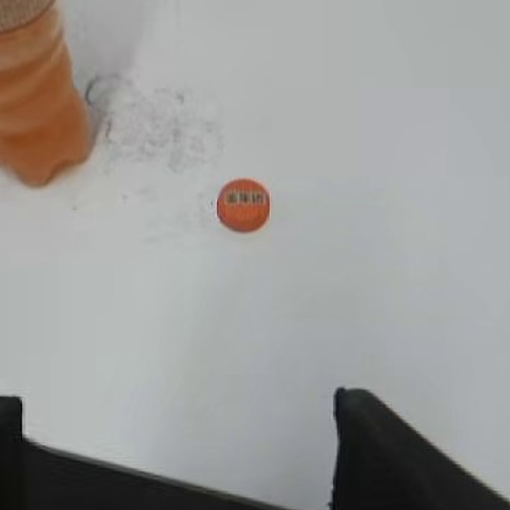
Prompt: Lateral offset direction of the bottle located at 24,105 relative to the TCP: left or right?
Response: Hmm, left.

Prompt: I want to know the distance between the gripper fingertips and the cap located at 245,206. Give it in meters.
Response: 0.258 m in a straight line.

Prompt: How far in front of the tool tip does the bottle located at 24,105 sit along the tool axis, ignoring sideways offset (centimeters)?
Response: I'd say 23.7 cm.

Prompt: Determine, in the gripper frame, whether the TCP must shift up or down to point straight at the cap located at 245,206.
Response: It's down.

